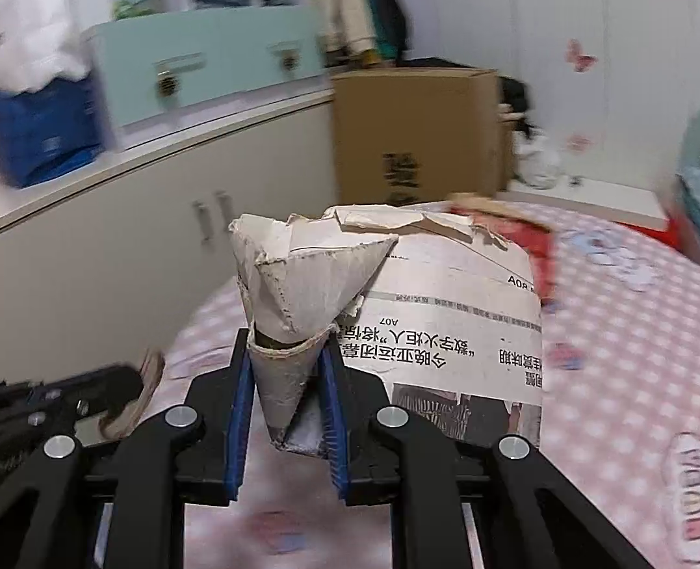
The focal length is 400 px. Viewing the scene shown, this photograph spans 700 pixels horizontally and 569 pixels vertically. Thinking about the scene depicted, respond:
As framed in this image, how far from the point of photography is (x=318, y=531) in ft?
0.60

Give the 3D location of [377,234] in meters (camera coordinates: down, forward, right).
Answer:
(-0.020, 0.163, 0.012)

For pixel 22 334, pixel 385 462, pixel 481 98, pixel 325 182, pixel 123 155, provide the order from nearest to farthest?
1. pixel 385 462
2. pixel 22 334
3. pixel 123 155
4. pixel 481 98
5. pixel 325 182

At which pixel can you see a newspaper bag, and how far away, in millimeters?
(454, 334), 142 millimeters

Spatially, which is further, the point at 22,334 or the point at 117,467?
the point at 22,334

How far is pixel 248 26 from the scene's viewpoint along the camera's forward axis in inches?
34.82

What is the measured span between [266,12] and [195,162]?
527 millimetres

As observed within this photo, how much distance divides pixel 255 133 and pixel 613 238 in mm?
812

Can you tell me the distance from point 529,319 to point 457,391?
0.05 meters

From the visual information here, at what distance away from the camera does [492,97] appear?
1049 mm

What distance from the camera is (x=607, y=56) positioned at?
3.727 feet

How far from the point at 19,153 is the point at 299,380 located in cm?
82.9

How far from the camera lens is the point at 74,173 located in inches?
24.73

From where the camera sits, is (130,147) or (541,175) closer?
(130,147)

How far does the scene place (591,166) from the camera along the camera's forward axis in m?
1.41

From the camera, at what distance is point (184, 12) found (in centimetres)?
71.5

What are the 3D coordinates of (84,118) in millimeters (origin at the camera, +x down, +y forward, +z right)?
(-352, 669, -565)

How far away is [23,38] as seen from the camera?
18.05 inches
